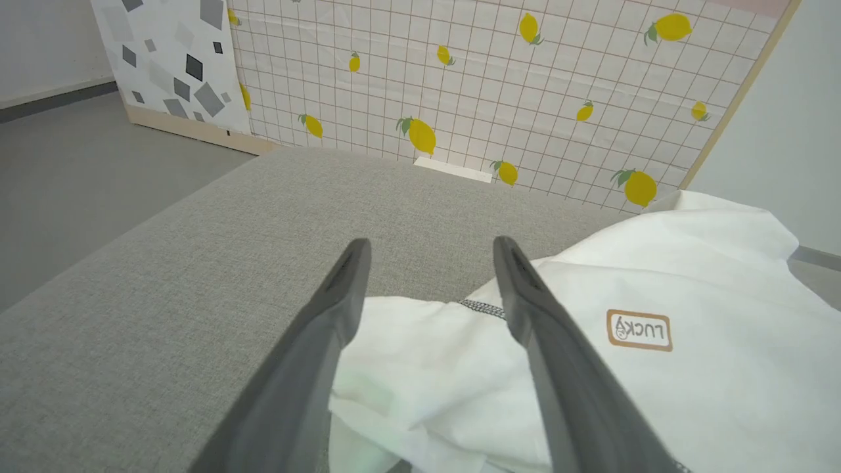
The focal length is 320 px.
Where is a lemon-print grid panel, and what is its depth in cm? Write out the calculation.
Position in the image: (460, 78)
Edges: (249, 105), (728, 105)
Size in pixels = 728 - 249 = 479 px
Physical size: about 126.1 cm
Distance from the camera = focal length * physical size / size in pixels = 320 * 126.1 / 479 = 84.2 cm
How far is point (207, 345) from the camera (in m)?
0.194
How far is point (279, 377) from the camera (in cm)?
6.4
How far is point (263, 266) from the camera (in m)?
0.251
